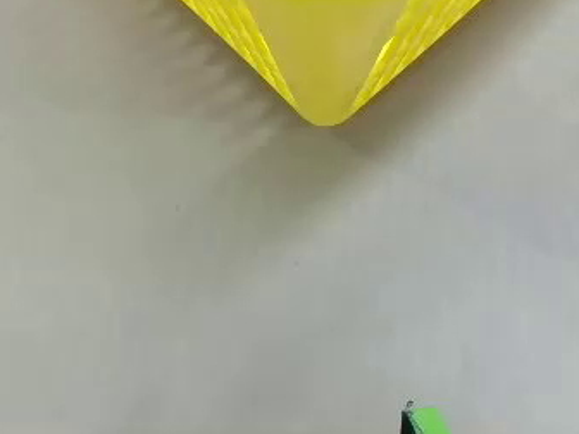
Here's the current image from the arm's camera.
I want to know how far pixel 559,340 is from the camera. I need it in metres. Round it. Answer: 0.24 metres
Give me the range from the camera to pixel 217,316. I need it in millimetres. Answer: 241 millimetres
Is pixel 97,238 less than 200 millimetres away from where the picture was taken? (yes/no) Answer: no
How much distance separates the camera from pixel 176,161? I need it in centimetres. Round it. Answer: 25 centimetres
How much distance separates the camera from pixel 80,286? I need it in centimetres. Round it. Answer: 24 centimetres
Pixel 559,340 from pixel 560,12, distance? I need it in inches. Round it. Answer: 6 inches
